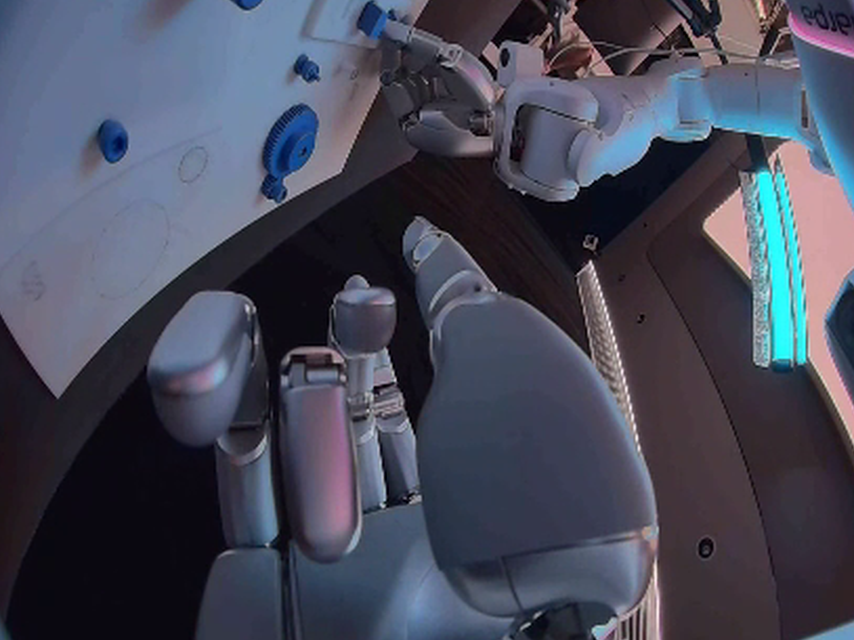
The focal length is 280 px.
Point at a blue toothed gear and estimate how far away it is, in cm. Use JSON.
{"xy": [288, 147], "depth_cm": 21.0}
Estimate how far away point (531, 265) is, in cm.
212.0
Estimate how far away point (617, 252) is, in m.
2.698
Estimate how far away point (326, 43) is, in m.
0.172
